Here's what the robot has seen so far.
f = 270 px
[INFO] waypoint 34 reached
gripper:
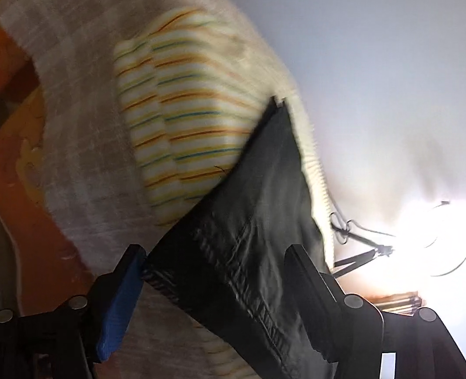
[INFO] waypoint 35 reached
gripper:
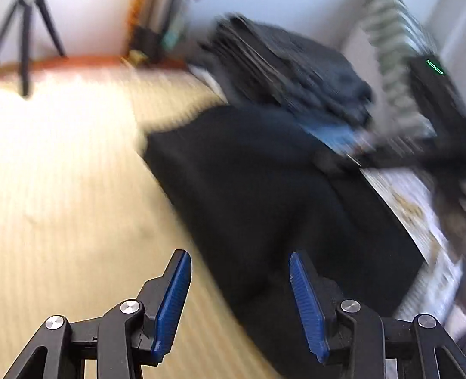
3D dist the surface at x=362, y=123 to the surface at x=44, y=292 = 43.2 cm
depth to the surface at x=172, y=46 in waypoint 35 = 37.8 cm
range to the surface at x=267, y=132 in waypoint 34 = 16.5 cm
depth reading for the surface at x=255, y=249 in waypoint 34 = 11.9 cm
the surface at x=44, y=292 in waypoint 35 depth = 13.1 cm
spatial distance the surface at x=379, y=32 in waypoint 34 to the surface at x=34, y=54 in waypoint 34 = 72.2 cm
